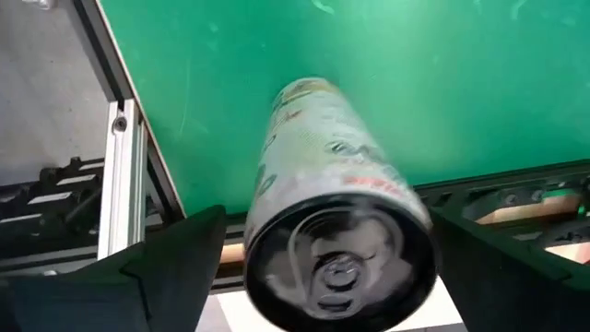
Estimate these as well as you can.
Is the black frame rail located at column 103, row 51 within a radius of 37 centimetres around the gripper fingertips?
yes
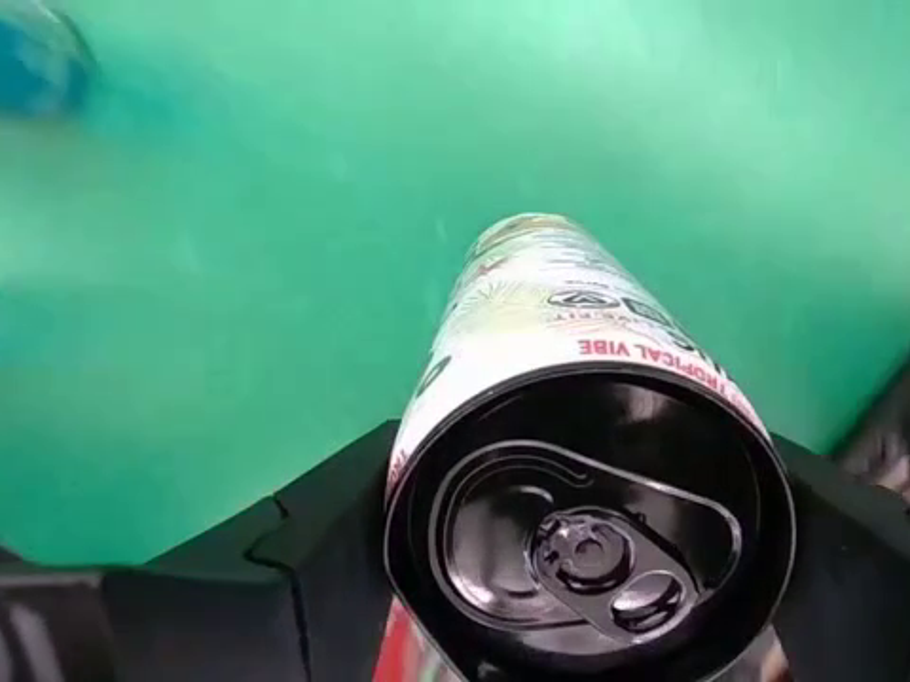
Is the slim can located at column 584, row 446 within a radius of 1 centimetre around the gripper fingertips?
no
